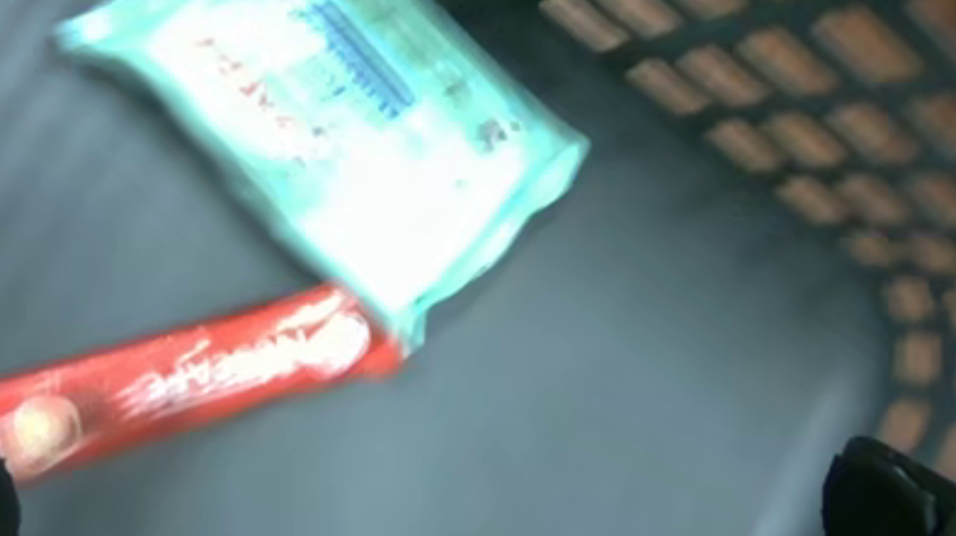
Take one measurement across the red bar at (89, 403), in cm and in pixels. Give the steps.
Actual span ≈ 2.8 cm
Edges: (77, 356), (103, 455)
Apparent span = √((103 − 77)² + (455 − 356)²) = 102 px
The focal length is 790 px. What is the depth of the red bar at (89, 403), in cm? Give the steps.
Distance = focal length × actual span ÷ apparent span = 790 × 2.8 ÷ 102 = 21.7 cm
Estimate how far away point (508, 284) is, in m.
0.26
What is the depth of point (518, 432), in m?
0.27
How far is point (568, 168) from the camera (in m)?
0.24
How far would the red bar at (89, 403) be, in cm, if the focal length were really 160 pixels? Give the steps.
Distance = focal length × actual span ÷ apparent span = 160 × 2.8 ÷ 102 = 4.4 cm
